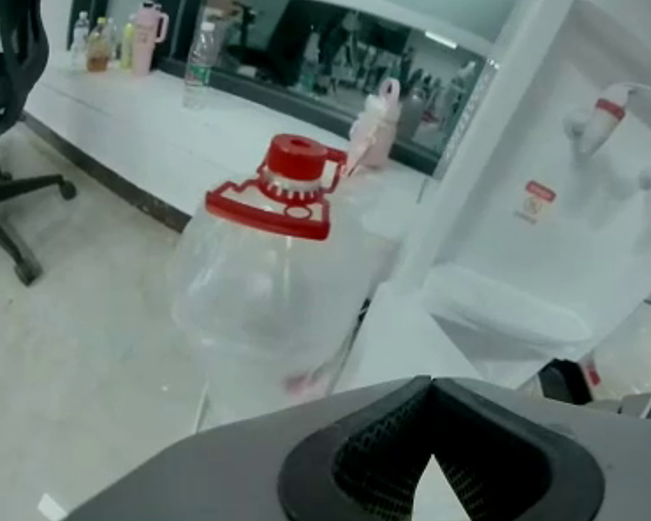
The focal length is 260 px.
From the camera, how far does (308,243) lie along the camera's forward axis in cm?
28.6

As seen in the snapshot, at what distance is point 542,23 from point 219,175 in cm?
71.8

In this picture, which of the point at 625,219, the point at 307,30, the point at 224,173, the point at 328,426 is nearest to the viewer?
the point at 328,426

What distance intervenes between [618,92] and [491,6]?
27.41 inches

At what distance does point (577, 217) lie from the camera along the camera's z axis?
18.7 cm

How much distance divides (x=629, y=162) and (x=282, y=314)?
395 millimetres

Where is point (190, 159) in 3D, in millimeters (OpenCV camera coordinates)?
(-370, -257, 705)

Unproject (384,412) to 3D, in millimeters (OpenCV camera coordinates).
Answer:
(15, 48, 76)

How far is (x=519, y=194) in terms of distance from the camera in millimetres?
207

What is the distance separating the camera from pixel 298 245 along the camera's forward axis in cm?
28.1

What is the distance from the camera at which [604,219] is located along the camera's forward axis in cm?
17.2

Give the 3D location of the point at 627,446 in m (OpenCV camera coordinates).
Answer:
(0.062, 0.046, 0.027)

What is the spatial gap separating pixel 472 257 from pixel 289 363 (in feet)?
0.852

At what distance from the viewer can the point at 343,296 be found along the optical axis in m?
0.337

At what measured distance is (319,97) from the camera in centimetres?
90.1

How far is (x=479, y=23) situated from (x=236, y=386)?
38.66 inches

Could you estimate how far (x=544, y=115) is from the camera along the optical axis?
160 mm

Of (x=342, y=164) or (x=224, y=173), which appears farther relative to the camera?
(x=224, y=173)

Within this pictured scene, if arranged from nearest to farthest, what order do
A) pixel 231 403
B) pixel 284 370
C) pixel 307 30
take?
pixel 284 370
pixel 231 403
pixel 307 30

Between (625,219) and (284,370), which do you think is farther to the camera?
(284,370)

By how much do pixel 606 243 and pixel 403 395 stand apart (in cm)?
29.6

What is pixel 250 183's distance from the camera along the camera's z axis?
29.8 cm

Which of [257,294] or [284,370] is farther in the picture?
[284,370]
